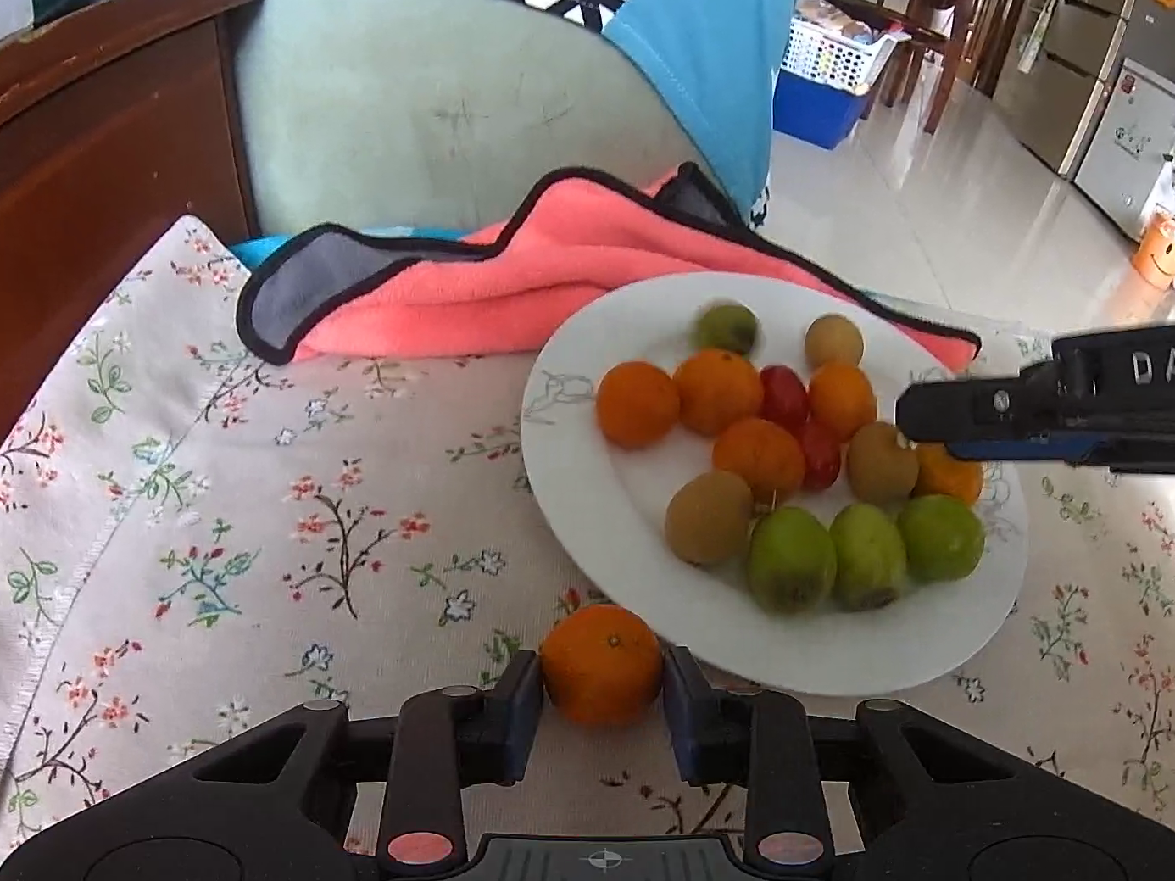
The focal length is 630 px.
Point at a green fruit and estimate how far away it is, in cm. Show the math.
Location: (792, 554)
Endpoints: (791, 506), (791, 613)
Size in pixels = 613 - 506 = 107 px
Real size ≈ 3.2 cm
Distance from the camera = focal length · real size / size in pixels = 630 · 3.2 / 107 = 18.8 cm
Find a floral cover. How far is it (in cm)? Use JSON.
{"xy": [203, 539], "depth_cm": 19.1}
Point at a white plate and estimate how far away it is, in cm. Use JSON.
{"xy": [604, 497], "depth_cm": 20.7}
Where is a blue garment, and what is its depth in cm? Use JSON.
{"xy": [698, 3], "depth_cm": 23.3}
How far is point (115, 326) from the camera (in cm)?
20.4
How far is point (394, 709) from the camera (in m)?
0.165
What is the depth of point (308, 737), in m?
0.084
